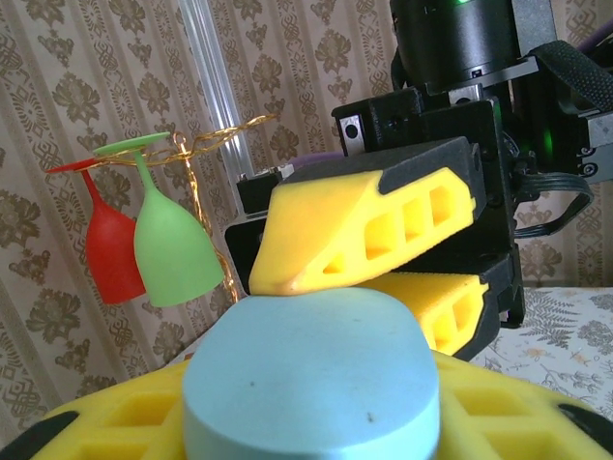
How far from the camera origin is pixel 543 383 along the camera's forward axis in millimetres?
397

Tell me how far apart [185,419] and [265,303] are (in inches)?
1.12

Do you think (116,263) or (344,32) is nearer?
(116,263)

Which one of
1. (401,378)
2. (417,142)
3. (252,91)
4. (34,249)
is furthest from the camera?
(252,91)

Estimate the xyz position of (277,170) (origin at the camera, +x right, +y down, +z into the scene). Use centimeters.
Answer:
(-1.6, -3.1, 20.0)

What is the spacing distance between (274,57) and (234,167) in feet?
0.77

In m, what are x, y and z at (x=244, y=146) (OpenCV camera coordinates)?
(-0.132, -0.177, 0.798)

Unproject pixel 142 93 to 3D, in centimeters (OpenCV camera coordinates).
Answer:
(-28.0, -23.4, 64.0)

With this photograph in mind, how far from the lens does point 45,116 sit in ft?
1.66

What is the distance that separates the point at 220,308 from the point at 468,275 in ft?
2.28

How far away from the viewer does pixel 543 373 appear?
41.0 centimetres

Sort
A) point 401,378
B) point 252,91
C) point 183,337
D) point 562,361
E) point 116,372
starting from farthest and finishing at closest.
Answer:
point 252,91 → point 183,337 → point 116,372 → point 562,361 → point 401,378

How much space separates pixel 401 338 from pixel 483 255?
0.270 feet

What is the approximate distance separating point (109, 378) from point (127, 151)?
368 mm

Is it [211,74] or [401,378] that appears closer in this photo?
[401,378]

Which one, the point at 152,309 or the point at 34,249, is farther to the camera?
the point at 152,309

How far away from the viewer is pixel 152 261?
37.9 cm

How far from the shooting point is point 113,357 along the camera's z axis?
1.836 feet

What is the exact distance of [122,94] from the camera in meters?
0.61

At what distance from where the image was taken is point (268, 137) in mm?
770

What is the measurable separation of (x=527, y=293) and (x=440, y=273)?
1.750 feet

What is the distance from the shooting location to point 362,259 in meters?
0.09

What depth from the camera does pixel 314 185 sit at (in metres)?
0.10
